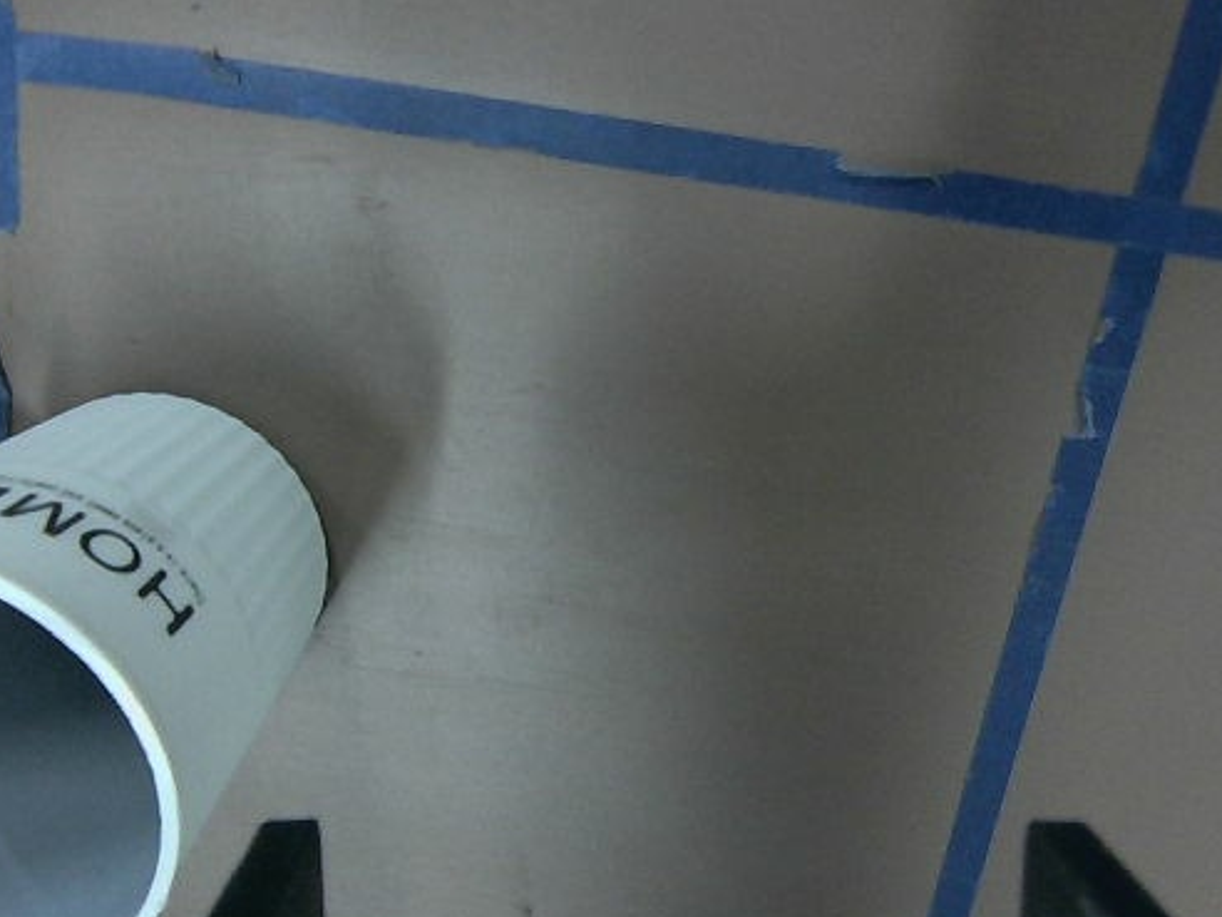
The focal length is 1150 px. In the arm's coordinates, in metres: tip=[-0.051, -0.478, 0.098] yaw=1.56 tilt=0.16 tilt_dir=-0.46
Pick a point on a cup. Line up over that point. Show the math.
Cup: pixel (21, 707)
Going straight down, the gripper lands at: (664, 570)
Offset right in the image ≈ -0.141 m
Offset up in the image ≈ -0.023 m
Image right, in the arm's axes = (cos(yaw), sin(yaw)) = (cos(1.56), sin(1.56)) = (0.011, 1.000)
Image up, in the arm's axes = (-sin(yaw), cos(yaw)) = (-1.000, 0.011)
Move = offset right * image right + offset up * image up = -0.141 * (0.011, 1.000) + (-0.023) * (-1.000, 0.011) = (0.021, -0.141) m
New position = tip + move = (-0.051, -0.478) + (0.021, -0.141) = (-0.030, -0.619) m
Distance to move = sqrt(0.021^2 + (-0.141)^2) = 0.143 m
Lined up to begin with (within 0.02 m)? 0.143 >= 0.02, so no
